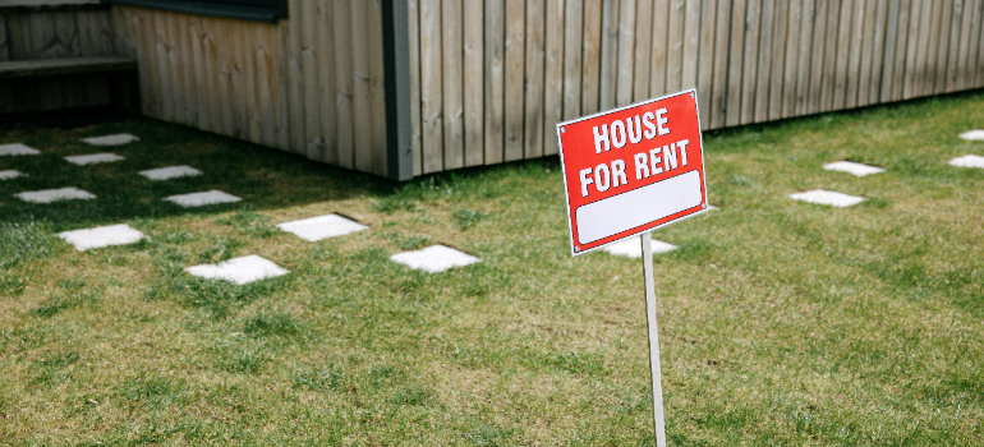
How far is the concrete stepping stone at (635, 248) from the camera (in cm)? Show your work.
Endpoints: (602, 250), (677, 246)
Real span ≈ 39.1 cm
Apparent span = sqrt((677 - 602)^2 + (250 - 246)^2) = 75 px
Focal length ≈ 910 px
Distance = focal length * real span / apparent span = 910 * 39.1 / 75 = 474.4 cm
